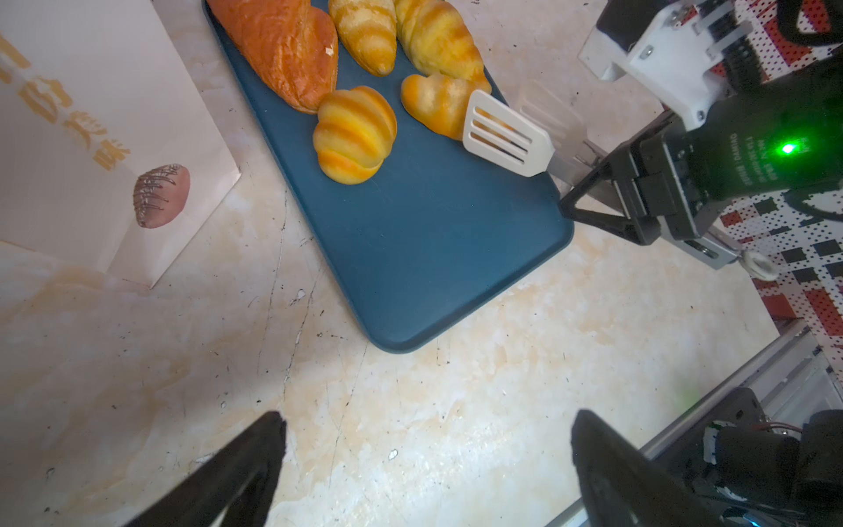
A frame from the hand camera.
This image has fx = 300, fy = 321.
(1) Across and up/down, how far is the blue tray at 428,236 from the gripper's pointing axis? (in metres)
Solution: Right 0.004 metres, then down 0.024 metres
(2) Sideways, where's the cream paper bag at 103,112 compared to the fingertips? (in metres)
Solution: Left 0.148 metres
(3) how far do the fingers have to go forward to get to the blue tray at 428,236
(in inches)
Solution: 8.2 inches
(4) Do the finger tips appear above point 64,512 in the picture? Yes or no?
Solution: Yes
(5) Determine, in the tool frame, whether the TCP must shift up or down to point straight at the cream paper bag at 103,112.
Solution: Up
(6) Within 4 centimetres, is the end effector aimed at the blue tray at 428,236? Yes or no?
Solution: Yes
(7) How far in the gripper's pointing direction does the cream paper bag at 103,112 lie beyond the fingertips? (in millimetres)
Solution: 91 millimetres
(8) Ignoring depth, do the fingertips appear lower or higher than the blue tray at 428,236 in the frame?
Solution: Lower
